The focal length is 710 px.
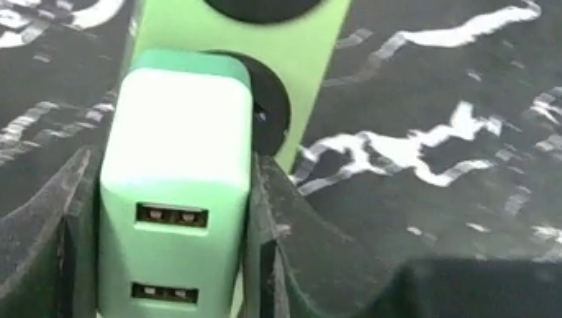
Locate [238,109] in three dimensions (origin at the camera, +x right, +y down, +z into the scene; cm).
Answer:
(-0.8, -1.0, 13.7)

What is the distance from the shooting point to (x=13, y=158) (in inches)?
12.39

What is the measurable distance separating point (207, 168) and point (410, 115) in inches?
6.47

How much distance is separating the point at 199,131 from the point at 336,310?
0.231ft

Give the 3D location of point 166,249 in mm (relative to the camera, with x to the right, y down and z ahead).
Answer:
(-21, 16, 128)

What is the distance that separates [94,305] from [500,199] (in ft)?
0.56

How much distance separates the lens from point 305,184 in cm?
27.8

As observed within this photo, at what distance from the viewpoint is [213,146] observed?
0.422 ft

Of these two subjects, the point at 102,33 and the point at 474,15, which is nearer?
the point at 474,15

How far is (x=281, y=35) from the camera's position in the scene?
0.15 meters

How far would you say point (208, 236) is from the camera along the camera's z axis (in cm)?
12.7

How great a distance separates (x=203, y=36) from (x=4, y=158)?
20.0cm

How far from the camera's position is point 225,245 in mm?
129

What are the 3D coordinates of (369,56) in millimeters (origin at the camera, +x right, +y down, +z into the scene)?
(35, -42, 287)

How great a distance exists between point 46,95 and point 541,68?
211 millimetres

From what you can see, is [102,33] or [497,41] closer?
[497,41]

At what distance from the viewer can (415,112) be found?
276 mm

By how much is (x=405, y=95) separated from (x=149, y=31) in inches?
5.88

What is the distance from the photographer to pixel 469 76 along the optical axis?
0.902ft

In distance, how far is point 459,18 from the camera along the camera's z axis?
0.28 m

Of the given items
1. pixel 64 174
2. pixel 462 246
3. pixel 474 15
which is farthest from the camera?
pixel 474 15

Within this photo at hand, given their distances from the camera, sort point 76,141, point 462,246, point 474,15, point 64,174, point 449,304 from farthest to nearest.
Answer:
point 76,141
point 474,15
point 462,246
point 64,174
point 449,304

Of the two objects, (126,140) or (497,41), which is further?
(497,41)
